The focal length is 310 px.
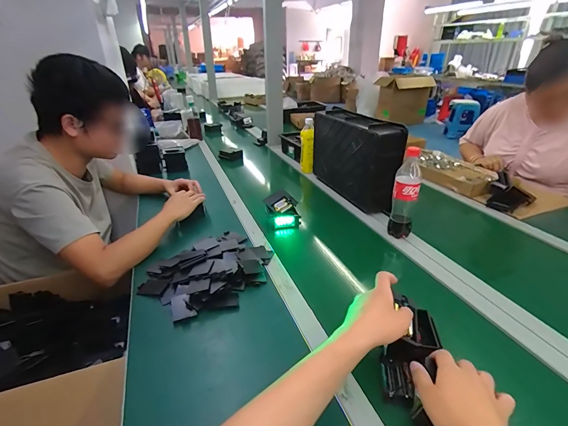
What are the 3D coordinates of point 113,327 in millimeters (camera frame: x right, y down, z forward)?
(-418, 281, 758)

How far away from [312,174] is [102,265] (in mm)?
837

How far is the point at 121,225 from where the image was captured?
1.18m

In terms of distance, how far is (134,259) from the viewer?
756 millimetres

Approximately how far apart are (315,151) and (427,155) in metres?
0.57

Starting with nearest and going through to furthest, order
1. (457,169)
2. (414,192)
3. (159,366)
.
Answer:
(159,366) → (414,192) → (457,169)

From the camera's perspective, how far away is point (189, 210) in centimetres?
90.2

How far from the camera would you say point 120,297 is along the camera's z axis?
2.747 feet

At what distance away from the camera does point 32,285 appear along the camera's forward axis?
2.570ft

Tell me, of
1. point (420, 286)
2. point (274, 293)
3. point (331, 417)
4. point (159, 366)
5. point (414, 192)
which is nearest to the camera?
point (331, 417)

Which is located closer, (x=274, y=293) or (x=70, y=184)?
(x=274, y=293)

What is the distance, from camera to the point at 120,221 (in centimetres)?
117.2

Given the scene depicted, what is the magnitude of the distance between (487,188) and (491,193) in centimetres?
2.1

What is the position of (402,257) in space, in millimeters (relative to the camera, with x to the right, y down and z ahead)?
(341, 128, 887)

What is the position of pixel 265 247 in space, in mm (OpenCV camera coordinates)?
(-48, 92, 817)

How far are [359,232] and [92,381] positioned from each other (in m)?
1.15

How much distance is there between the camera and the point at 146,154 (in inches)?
53.11

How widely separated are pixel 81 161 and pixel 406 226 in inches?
35.14

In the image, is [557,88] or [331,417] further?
[557,88]

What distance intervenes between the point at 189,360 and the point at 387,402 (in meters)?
0.33

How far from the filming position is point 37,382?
1.738 feet

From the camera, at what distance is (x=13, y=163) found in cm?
74.4
